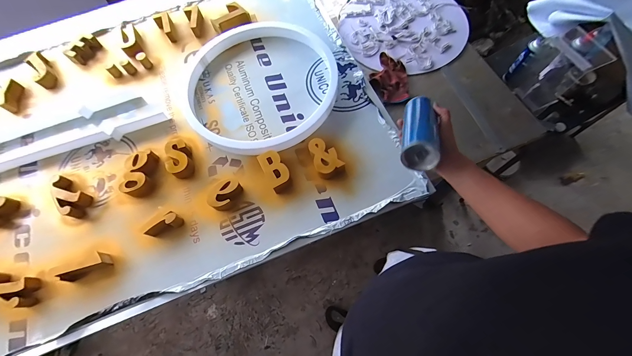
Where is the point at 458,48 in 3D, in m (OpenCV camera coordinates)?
(0.499, -0.455, 0.976)

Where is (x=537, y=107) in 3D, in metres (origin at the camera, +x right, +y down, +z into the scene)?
(0.830, -0.265, 1.043)

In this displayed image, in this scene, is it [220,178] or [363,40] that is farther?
[363,40]

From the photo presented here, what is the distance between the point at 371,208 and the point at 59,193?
870 mm

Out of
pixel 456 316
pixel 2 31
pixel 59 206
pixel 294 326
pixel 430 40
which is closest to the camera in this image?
pixel 456 316

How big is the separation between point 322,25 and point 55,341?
1224 millimetres

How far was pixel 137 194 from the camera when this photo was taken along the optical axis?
80.2 cm

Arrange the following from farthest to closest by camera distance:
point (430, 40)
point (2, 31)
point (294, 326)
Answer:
point (2, 31), point (294, 326), point (430, 40)

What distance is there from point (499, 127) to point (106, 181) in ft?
3.863

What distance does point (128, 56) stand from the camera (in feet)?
3.386

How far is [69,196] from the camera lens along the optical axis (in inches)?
30.79

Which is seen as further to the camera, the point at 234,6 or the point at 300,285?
the point at 300,285

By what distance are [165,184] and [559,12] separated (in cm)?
173.8

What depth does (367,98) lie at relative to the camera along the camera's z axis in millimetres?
886

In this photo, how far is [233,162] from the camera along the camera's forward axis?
0.832 m

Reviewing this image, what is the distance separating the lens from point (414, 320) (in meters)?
0.416

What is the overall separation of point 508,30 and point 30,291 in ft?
9.900

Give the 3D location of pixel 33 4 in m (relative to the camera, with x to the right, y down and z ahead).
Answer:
(-1.874, -1.151, 1.846)

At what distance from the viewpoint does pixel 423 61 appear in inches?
38.12

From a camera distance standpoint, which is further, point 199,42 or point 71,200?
point 199,42

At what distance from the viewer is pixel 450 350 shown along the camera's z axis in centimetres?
39.0

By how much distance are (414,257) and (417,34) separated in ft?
2.751

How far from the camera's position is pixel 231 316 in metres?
1.391
